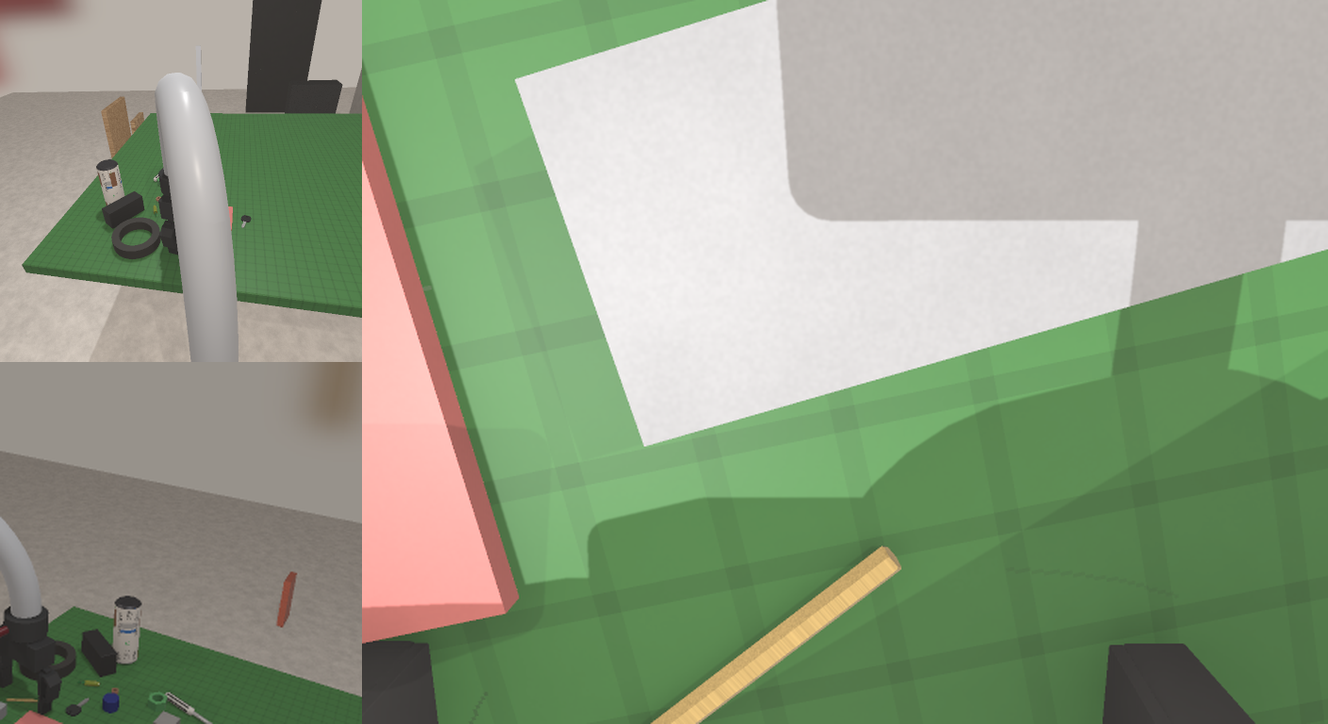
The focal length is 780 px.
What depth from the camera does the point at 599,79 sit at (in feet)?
0.265

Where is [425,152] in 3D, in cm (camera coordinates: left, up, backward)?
(5.5, 2.8, -10.2)

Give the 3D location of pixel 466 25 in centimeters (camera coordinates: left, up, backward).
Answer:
(4.8, 4.3, -10.0)

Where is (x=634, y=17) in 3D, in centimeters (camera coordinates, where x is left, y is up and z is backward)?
(2.7, 4.4, -10.0)

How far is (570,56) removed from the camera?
10.1cm

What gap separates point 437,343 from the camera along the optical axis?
106 millimetres

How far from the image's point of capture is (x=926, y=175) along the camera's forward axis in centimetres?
8.3

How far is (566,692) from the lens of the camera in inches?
4.58

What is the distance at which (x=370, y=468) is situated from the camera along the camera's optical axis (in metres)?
0.105

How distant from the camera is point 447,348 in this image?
0.351ft

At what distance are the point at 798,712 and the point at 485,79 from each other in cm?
9.9

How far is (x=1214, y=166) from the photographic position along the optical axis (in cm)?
8.3

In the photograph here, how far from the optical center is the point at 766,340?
0.282 feet
